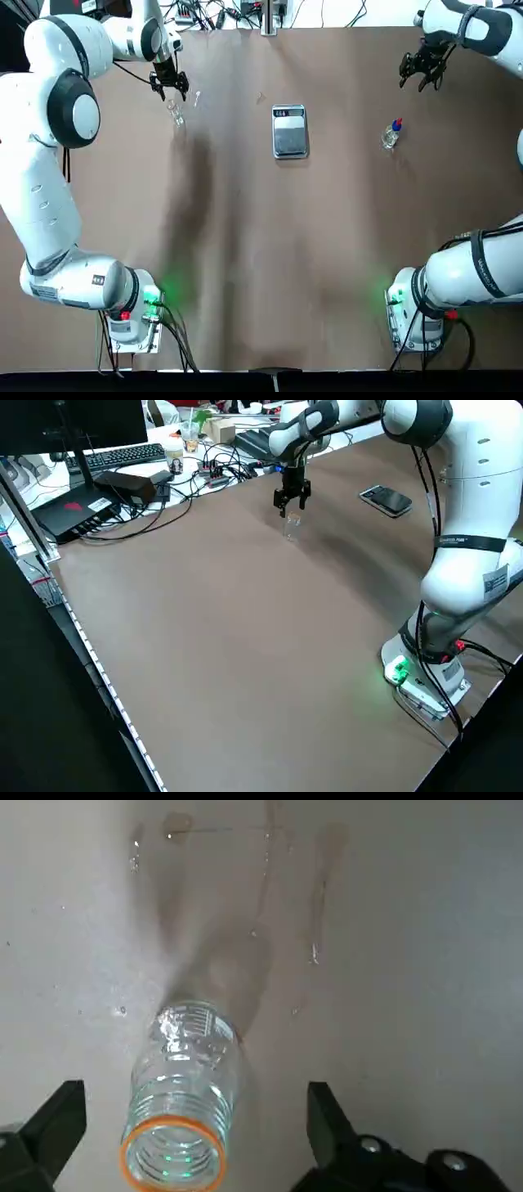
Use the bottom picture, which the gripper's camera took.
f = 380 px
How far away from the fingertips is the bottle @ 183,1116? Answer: Close to 13 mm.
